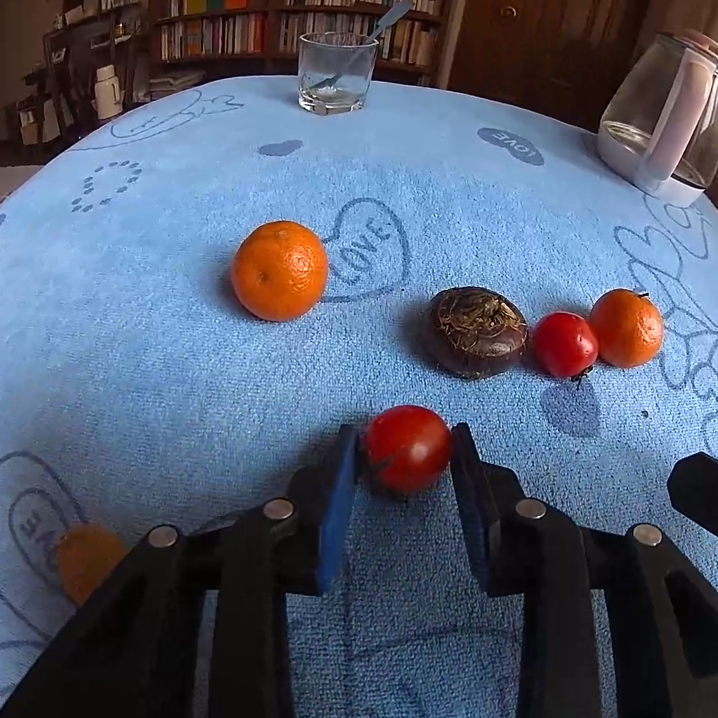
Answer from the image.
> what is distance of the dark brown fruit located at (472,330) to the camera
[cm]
14.2cm
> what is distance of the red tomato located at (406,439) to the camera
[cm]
11.0cm
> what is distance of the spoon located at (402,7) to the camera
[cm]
24.0cm
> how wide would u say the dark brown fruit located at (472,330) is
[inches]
1.6in
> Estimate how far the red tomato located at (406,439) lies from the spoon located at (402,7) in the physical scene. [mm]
330mm
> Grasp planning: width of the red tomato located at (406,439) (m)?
0.026m
